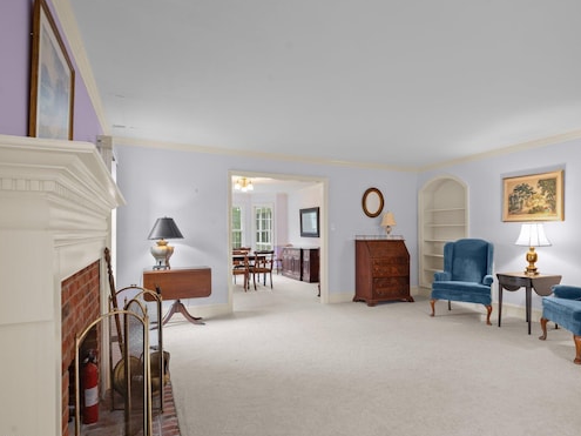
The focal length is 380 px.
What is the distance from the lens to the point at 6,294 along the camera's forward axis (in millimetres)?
981

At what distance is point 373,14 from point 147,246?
147 inches

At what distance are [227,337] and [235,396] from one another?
1.44 metres

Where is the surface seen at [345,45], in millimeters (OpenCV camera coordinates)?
(336, -1047, 2284)

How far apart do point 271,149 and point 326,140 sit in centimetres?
88

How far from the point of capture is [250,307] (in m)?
5.58

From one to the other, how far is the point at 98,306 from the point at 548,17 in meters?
3.10

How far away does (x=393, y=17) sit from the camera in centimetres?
198

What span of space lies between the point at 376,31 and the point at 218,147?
3.18 meters

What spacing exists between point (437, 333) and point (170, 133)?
3694 millimetres

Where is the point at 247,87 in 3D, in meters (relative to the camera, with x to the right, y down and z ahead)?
(-0.33, -1.01, 2.94)

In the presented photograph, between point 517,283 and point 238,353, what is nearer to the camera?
point 238,353

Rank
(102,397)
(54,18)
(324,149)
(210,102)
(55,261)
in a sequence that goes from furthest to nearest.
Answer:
1. (324,149)
2. (210,102)
3. (102,397)
4. (54,18)
5. (55,261)

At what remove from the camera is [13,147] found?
90 cm

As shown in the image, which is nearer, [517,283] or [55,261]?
[55,261]

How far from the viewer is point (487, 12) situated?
1.92m

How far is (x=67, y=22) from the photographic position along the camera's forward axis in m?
1.99

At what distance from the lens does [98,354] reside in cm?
228

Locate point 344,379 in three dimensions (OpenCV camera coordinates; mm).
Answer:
(411, 1217, 2867)

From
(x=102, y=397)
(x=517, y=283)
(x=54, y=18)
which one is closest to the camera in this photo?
(x=54, y=18)

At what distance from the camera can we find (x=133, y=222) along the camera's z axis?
460 centimetres

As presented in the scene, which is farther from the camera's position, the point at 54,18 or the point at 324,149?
the point at 324,149

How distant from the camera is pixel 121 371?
219 centimetres
